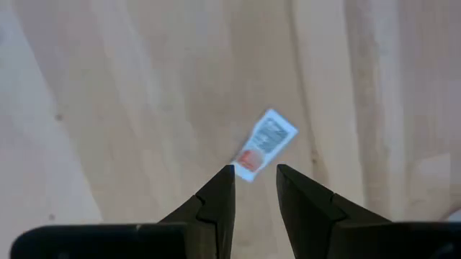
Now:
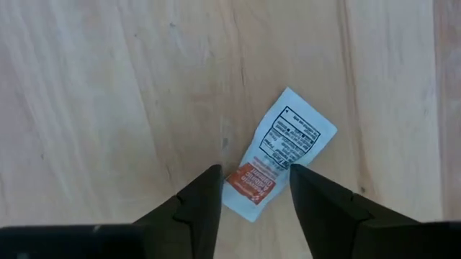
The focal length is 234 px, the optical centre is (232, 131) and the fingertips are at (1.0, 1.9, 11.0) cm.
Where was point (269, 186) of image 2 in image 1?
[259, 162]
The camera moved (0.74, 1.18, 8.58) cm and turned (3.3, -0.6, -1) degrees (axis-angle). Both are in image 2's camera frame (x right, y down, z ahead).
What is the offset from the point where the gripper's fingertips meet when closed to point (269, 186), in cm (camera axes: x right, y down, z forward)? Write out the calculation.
In image 1: (259, 162)
Lens distortion: small
Corrected for the turn = (259, 162) rotated by (-3.3, 0.6, 1) degrees = (261, 176)
Disparity in y = 176 - 186 = -10 px
Pixels from centre = 176 - 131 = 45 px
Depth = (focal length * move down - pixels from centre * move ahead) / disparity = (234 * 1.18 - 45 * 8.58) / (-10) = (276.12 - 386.1) / (-10) = -109.98 / (-10) = 11.0 cm
Right of the camera = (x - centre x) * depth / focal length = (269 - 232) * 11.0 / 234 = 1.7 cm
Down from the camera = (y - centre y) * depth / focal length = (186 - 131) * 11.0 / 234 = 2.6 cm
From the fingertips = (right, down, depth) - fingertips = (1.7, 2.6, 11.0) - (1.0, 1.9, 11.0) = (0.7, 0.7, 0.0) cm
Between the fingers? yes
